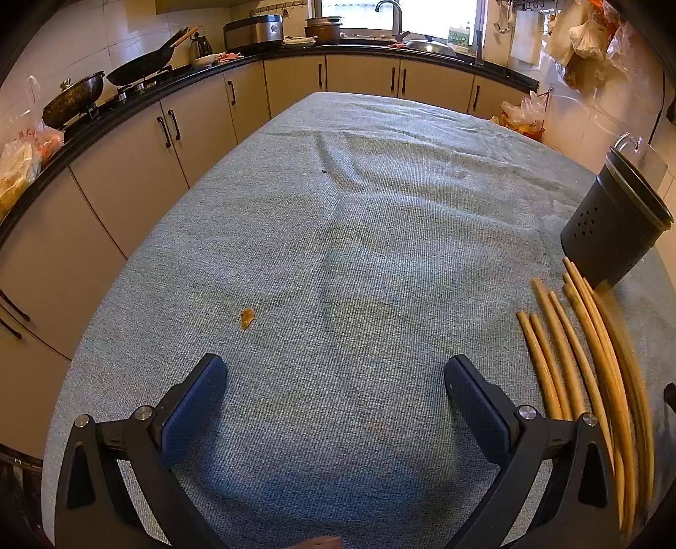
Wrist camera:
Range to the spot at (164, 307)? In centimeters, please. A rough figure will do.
~13 centimeters
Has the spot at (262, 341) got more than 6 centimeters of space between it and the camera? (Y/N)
Y
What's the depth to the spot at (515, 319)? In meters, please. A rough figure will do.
~0.12 meters
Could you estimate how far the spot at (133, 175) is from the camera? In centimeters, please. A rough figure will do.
~58 centimeters
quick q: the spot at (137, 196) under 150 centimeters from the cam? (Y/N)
Y
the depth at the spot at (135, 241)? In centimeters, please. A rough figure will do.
~67 centimeters
